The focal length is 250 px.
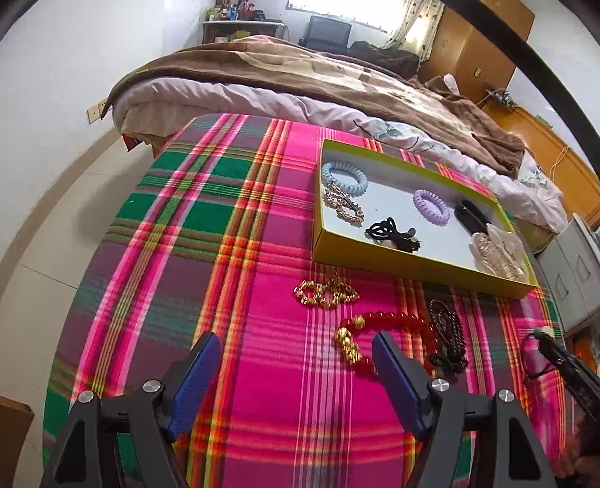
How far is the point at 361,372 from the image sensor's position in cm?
14.2

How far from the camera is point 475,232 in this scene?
262mm

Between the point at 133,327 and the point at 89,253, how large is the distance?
2.780 feet

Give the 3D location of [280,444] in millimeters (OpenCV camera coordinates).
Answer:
(-10, 109, 105)

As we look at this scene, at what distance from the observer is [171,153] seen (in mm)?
251

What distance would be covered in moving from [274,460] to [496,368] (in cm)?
20.6

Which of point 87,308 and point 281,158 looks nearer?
point 87,308

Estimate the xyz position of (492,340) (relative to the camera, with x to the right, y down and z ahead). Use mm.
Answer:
(189, 88, 176)

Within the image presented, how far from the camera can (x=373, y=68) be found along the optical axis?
58.77 inches

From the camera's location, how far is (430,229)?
0.248m

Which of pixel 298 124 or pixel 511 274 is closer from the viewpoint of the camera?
pixel 511 274

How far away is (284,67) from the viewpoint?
75.5 centimetres

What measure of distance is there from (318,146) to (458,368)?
0.295 metres

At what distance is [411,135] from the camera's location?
1.962 feet

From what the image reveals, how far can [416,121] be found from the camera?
0.721m

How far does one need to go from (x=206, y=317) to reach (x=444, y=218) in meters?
0.267

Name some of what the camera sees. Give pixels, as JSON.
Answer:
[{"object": "red bead bracelet", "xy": [386, 324]}, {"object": "dark bead string", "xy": [447, 329]}, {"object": "gold chain", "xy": [327, 294]}]

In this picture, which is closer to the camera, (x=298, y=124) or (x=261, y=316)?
(x=261, y=316)
